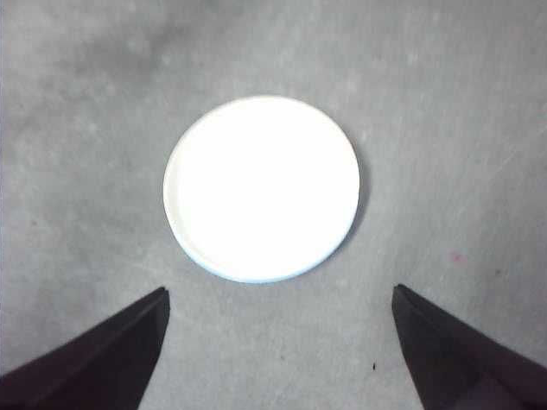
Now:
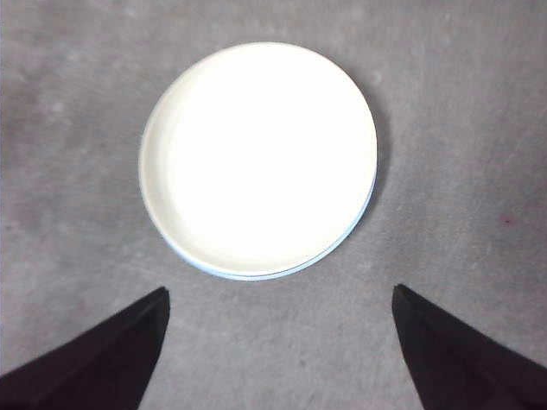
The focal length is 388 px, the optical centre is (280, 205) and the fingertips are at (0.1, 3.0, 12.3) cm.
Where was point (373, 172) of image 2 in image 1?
[354, 207]
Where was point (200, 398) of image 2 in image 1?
[190, 381]
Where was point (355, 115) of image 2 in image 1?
[344, 161]
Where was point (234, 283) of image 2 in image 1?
[231, 285]
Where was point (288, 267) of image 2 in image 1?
[278, 275]
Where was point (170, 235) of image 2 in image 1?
[183, 238]
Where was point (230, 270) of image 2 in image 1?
[230, 273]
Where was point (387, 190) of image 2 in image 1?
[363, 224]
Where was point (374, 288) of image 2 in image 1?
[347, 300]
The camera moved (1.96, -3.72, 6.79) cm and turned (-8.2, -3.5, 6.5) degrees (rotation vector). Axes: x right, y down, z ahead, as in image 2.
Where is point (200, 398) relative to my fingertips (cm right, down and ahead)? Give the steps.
In image 1: (190, 381)
Lens distortion: small
Corrected for the turn = (190, 381) rotated by (8.2, 3.5, -6.5) degrees = (235, 323)
Parallax in y = 323 - 398 = -75 px
Pixels from centre = 323 - 205 = 118 px
Depth = (focal length * move down - pixels from centre * move ahead) / parallax = (388 * (-3.72) - 118 * 6.79) / (-75) = (-1443.36 - 801.22) / (-75) = -2244.58 / (-75) = 29.9 cm
Right of the camera = (x - centre x) * depth / focal length = (200 - 280) * 29.9 / 388 = -6.2 cm
Down from the camera = (y - centre y) * depth / focal length = (398 - 205) * 29.9 / 388 = 14.9 cm
From the fingertips = (right, down, depth) - fingertips = (-6.2, 14.9, 29.9) - (0.1, 3.0, 12.3) = (-6.3, 11.9, 17.6) cm
Would closing now pinch that exact spot? no
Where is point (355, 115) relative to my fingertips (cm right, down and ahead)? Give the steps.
In image 1: (344, 161)
Lens distortion: small
Corrected for the turn = (344, 161) rotated by (8.2, 3.5, -6.5) degrees = (362, 94)
Parallax in y = 94 - 115 = -21 px
Pixels from centre = 94 - 205 = -111 px
Depth = (focal length * move down - pixels from centre * move ahead) / parallax = (388 * (-3.72) - (-111) * 6.79) / (-21) = (-1443.36 - (-753.69)) / (-21) = -689.67 / (-21) = 32.8 cm
Right of the camera = (x - centre x) * depth / focal length = (355 - 280) * 32.8 / 388 = 6.3 cm
Down from the camera = (y - centre y) * depth / focal length = (115 - 205) * 32.8 / 388 = -7.6 cm
From the fingertips = (right, down, depth) - fingertips = (6.3, -7.6, 32.8) - (0.1, 3.0, 12.3) = (6.2, -10.6, 20.5) cm
Would closing now pinch that exact spot? no
